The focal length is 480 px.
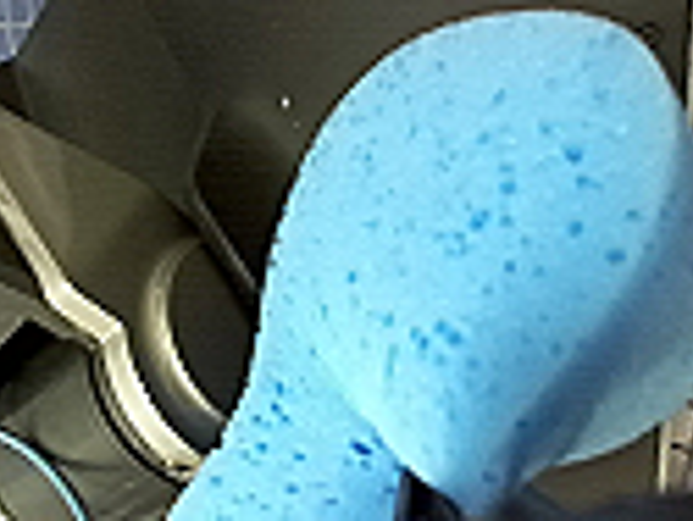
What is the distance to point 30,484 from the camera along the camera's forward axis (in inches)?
9.30

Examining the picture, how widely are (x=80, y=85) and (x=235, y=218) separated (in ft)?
0.754

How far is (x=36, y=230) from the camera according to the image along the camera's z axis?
0.625ft

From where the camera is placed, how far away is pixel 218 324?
0.683 feet

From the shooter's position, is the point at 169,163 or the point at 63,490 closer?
the point at 63,490

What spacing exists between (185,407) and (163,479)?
0.036 metres

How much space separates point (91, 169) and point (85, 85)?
0.595ft

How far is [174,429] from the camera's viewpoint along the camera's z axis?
7.26 inches

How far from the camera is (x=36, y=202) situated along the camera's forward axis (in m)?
0.198

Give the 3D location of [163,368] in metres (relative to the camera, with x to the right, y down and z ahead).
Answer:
(-0.070, 0.041, 0.187)

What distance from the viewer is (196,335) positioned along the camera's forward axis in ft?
0.652

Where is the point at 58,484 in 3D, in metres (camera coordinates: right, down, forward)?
(-0.128, 0.100, 0.218)

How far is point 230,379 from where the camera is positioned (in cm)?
19.8

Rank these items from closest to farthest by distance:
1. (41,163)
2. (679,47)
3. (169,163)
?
(679,47), (41,163), (169,163)

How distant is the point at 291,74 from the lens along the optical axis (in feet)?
0.776

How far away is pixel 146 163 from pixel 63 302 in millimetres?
164
